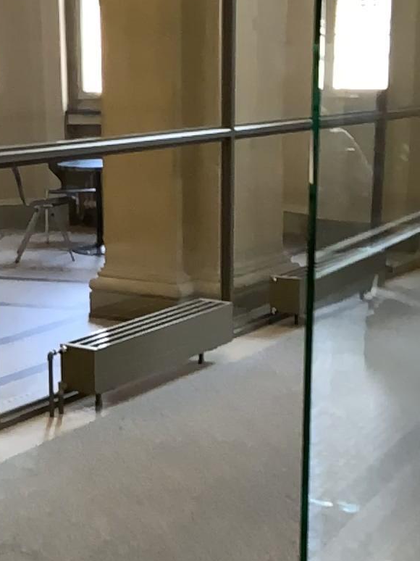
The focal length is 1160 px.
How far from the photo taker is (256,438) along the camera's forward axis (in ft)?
15.6

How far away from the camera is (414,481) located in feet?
14.0

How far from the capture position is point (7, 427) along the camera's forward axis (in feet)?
16.0

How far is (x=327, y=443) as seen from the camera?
4.70m
